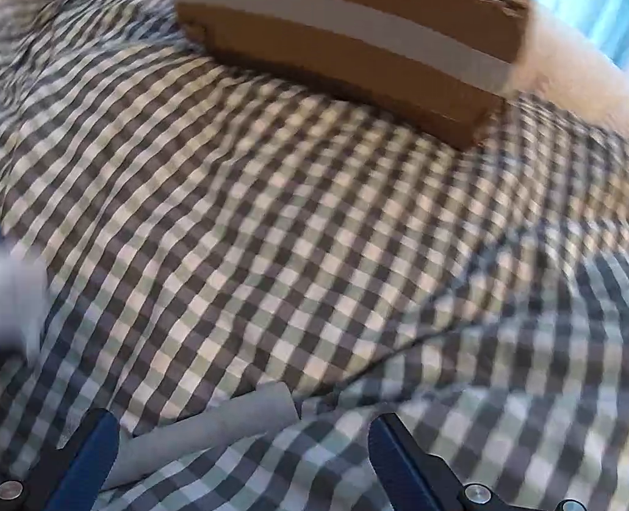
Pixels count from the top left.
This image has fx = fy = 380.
Input: Say the depth of the spot at (176, 83). Report lengths in centimetres.
Output: about 26.2 cm
Input: What's the z-distance of the spot at (77, 20) from the camera (centimetres)?
Output: about 29.2 cm
Input: Estimate depth: the spot at (382, 460). Report lengths in centimetres.
Output: about 9.7 cm
Input: Say the depth of the spot at (404, 201). Report lengths in centimetres.
Output: about 25.7 cm
Input: Am I right that the spot at (529, 330) is closer to the camera than the spot at (57, 189), or not?
Output: yes
Input: depth from camera for the spot at (316, 53)
Report lengths in centimetres.
Output: about 24.7 cm
Input: distance from the spot at (316, 53) to the spot at (529, 330) (centimetres)?
Output: about 22.2 cm
